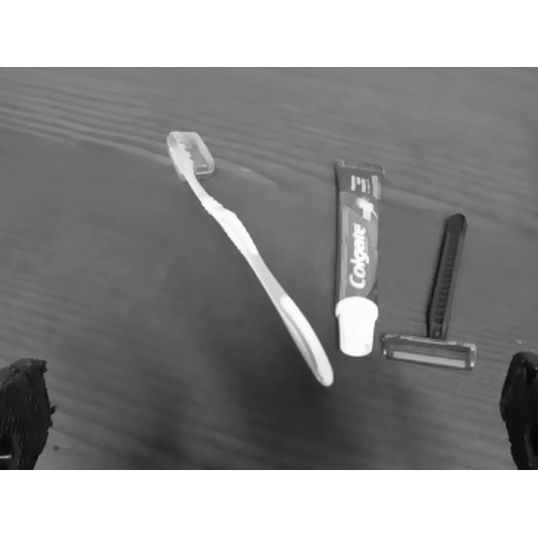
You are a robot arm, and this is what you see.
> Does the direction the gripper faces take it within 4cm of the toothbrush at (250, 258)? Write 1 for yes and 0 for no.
0
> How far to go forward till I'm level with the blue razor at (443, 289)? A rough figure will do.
15cm
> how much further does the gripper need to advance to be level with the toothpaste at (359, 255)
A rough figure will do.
16cm
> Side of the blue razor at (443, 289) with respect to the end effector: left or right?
Right
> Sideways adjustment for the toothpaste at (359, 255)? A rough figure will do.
Right: 5cm
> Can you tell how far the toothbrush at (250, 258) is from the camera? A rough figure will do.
27cm
